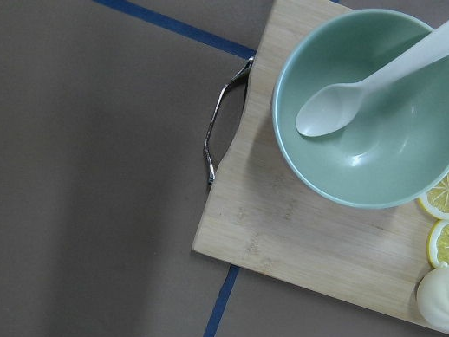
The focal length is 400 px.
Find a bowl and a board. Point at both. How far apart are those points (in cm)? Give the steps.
Bowl: pixel (383, 173), depth: about 31.2 cm
Board: pixel (314, 243), depth: about 35.3 cm
Difference in the image plane: about 7.5 cm
Depth difference = 35.3 - 31.2 = 4.1 cm
Straight-line distance = sqrt(difference in the image plane^2 + depth difference^2) = sqrt(7.5^2 + 4.1^2) = 8.5 cm
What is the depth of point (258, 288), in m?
0.363
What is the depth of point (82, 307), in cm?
35.8
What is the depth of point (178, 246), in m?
0.357
